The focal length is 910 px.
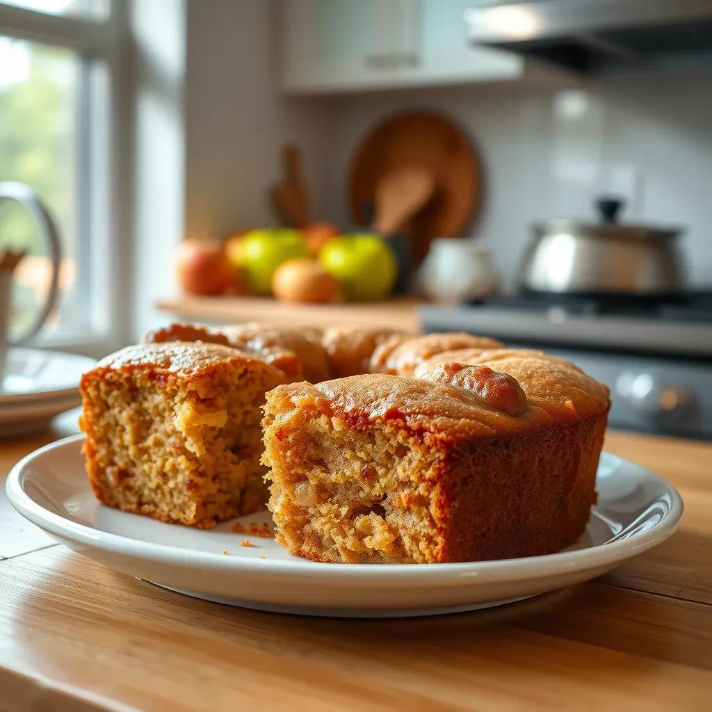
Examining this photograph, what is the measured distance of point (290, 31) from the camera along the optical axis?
2.98 meters

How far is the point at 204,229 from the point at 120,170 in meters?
0.33

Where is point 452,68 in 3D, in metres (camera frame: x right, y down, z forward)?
(0.28, -0.83, 2.63)

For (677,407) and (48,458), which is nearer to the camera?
(48,458)

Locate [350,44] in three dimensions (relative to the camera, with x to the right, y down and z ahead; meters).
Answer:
(-0.02, -0.97, 2.85)

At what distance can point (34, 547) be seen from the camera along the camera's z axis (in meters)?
0.78

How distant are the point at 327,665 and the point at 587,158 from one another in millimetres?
2553

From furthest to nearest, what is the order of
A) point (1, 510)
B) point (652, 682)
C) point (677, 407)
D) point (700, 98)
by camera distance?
point (700, 98) → point (677, 407) → point (1, 510) → point (652, 682)

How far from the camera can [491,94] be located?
2959 mm

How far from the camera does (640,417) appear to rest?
6.58 feet

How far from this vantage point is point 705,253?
106 inches

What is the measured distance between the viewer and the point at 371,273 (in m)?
2.65

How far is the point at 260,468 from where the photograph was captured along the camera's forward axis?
963 millimetres

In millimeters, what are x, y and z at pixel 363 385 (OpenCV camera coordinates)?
(6, 24, 747)

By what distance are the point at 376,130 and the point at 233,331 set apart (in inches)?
87.7

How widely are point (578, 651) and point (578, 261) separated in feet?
5.83

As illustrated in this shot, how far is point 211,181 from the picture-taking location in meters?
2.88

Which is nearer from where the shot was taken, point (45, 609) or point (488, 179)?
point (45, 609)

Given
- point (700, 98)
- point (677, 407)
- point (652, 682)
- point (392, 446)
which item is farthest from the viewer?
point (700, 98)

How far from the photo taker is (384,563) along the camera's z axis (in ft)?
2.42

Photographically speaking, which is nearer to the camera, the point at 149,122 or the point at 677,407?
the point at 677,407

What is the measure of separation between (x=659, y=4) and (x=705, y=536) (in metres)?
1.66

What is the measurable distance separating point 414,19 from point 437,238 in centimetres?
72
